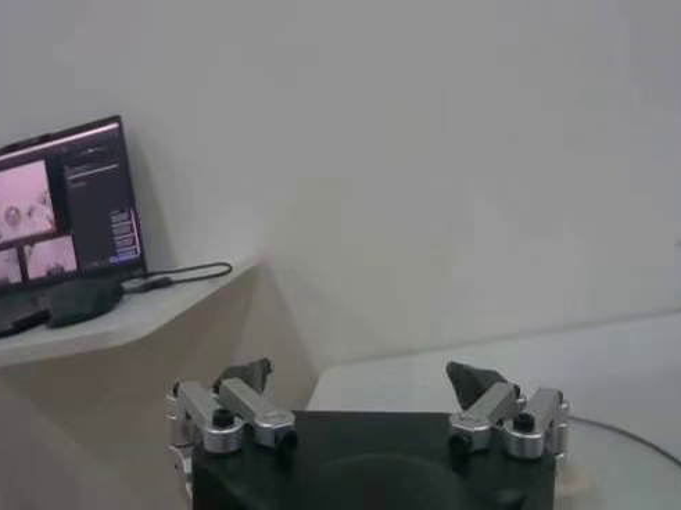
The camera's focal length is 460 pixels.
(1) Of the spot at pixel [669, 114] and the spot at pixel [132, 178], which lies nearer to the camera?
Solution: spot at pixel [669, 114]
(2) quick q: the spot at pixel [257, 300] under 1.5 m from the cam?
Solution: Yes
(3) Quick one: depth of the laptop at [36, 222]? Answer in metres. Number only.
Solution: 0.729
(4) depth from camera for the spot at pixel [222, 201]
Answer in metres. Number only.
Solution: 0.722
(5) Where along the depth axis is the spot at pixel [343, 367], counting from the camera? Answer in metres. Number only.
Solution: 0.709
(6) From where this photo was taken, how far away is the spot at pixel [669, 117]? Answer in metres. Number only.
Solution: 0.616
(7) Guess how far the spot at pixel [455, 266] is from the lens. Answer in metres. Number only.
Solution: 0.684
